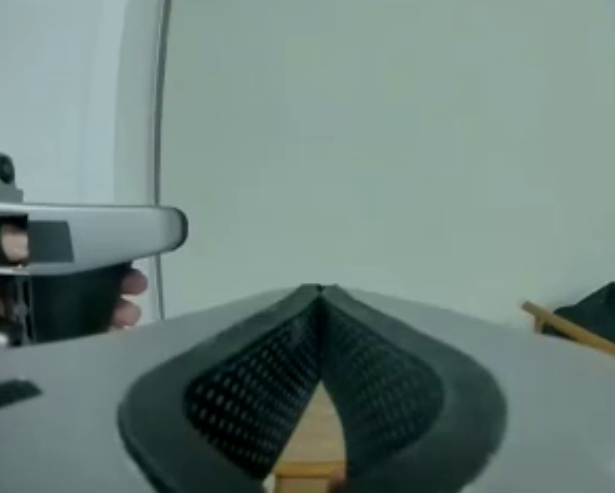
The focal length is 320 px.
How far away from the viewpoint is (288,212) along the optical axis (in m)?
0.93

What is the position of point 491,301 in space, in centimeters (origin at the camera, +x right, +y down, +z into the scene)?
(58.6, 20.9, 100.1)

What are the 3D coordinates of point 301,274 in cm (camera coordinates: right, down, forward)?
(-1.9, 8.1, 97.6)

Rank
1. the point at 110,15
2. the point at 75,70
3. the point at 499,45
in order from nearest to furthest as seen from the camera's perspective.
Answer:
1. the point at 110,15
2. the point at 75,70
3. the point at 499,45

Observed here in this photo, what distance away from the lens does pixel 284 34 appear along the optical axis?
2.608 ft

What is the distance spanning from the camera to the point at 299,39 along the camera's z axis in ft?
2.62

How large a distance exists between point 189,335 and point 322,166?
849 millimetres

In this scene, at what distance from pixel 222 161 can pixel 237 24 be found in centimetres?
42.6

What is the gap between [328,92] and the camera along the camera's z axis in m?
0.84

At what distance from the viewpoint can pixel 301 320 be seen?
11.0cm

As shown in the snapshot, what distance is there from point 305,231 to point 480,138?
604mm

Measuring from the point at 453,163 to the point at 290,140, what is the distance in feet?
1.62

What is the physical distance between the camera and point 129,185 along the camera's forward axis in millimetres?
780

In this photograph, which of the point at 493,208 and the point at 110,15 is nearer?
the point at 110,15

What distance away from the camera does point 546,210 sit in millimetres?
923

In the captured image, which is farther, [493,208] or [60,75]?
[493,208]

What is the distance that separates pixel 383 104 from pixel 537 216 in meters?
0.64

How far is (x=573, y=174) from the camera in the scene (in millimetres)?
888

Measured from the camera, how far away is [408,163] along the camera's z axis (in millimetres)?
888

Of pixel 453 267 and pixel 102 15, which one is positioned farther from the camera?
pixel 453 267

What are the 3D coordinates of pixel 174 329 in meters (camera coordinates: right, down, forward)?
(-0.035, 0.023, 0.088)

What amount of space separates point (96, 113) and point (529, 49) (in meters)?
1.32

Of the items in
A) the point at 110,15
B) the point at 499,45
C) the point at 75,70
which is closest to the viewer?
the point at 110,15
